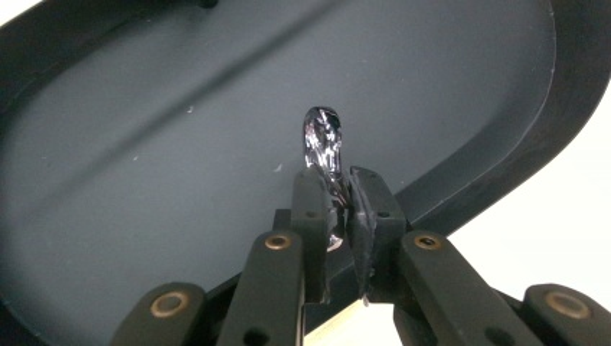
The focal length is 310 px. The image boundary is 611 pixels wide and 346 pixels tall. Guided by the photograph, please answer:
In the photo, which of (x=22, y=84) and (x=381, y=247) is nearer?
(x=381, y=247)

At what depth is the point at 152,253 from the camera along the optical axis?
0.460 feet

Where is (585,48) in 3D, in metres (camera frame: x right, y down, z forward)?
(0.131, -0.058, 0.144)

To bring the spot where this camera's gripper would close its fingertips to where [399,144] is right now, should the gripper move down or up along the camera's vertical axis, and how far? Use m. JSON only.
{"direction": "up", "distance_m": 0.020}

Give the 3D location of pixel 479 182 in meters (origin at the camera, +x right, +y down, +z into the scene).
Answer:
(0.084, 0.005, 0.150)

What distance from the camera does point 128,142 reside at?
0.140m

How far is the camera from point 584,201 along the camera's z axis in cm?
15.5

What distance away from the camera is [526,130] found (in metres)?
0.153

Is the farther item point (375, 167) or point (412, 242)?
point (375, 167)

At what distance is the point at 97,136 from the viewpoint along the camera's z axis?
13.9cm

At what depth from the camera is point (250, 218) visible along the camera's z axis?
0.470ft

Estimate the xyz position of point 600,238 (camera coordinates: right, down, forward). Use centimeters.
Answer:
(14.8, 3.3, 15.5)

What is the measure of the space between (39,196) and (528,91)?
23.5 centimetres

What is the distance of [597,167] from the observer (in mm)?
156

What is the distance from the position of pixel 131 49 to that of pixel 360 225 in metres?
0.129

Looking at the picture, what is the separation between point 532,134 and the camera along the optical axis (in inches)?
5.90

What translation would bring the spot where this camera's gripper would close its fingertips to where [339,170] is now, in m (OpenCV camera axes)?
(0.001, -0.007, -0.008)

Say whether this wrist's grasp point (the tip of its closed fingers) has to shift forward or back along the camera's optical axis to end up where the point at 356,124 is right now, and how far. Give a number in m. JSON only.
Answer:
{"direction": "forward", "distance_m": 0.035}

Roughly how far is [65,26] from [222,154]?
82 mm

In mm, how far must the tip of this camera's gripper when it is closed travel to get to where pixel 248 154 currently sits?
50

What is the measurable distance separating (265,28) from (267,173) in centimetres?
6.8

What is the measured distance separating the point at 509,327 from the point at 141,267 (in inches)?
5.53

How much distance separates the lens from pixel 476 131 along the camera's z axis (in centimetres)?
15.1

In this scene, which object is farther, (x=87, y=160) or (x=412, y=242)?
(x=87, y=160)

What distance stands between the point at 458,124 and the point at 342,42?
69mm
